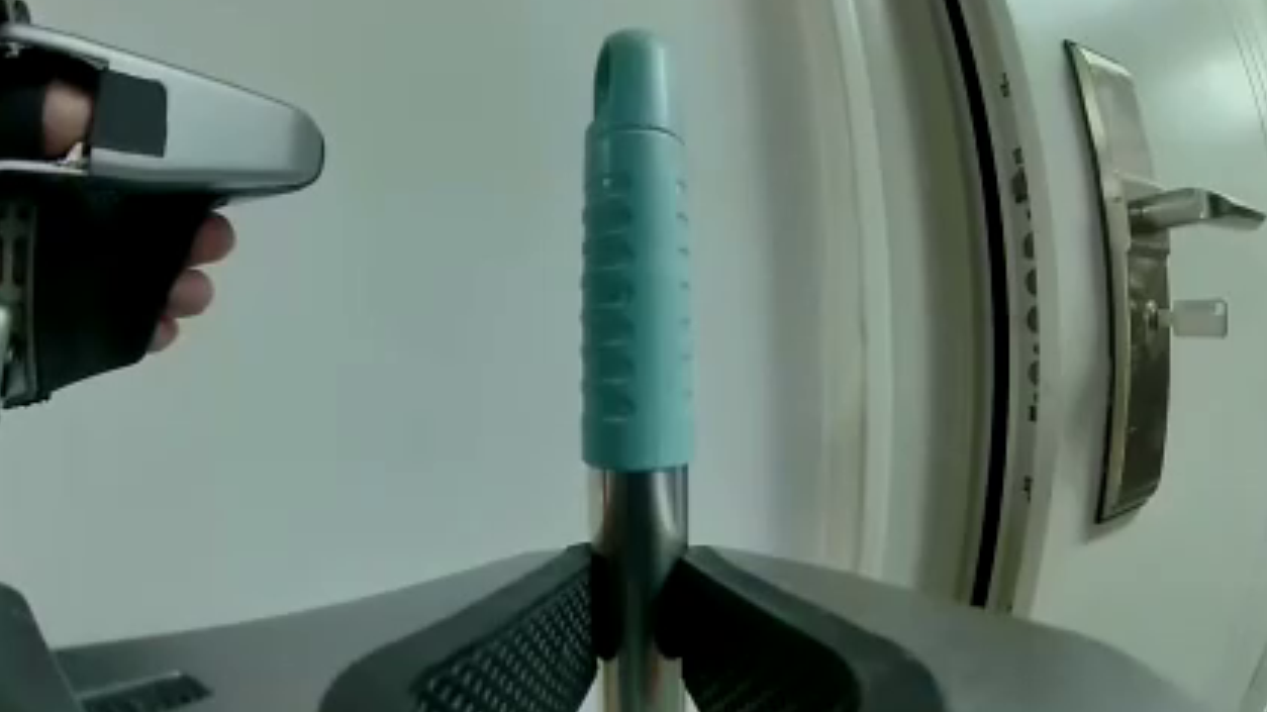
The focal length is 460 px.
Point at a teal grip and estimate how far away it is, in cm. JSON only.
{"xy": [638, 328], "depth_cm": 10.1}
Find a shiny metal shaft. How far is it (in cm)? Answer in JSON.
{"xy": [644, 507], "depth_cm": 9.7}
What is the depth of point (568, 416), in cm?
28.1
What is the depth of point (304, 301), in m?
0.281
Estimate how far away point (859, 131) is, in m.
0.260
